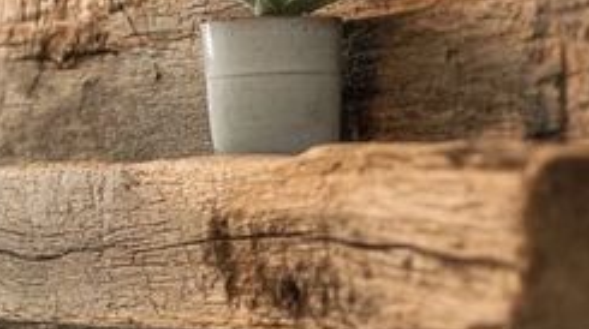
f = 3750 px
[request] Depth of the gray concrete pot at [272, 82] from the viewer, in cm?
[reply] 214.3 cm
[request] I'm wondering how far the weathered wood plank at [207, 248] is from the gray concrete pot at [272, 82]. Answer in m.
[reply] 0.102 m
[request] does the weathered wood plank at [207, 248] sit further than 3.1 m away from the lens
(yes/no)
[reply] no
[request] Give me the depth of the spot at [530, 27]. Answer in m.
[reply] 2.064 m
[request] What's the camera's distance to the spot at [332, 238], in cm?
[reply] 204.1 cm
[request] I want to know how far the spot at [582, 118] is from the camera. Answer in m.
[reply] 2.029 m
